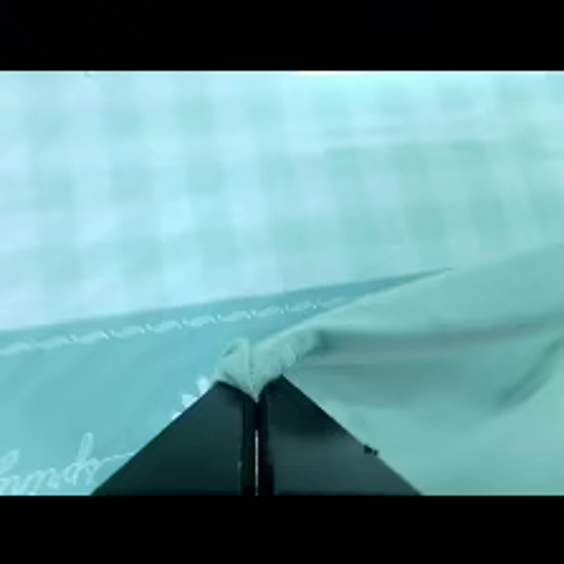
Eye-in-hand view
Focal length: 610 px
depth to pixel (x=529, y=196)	70 centimeters
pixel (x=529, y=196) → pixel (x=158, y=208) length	42 centimeters
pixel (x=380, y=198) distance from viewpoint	66 centimeters
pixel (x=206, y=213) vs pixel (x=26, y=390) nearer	pixel (x=26, y=390)
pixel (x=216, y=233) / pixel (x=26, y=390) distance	23 centimeters
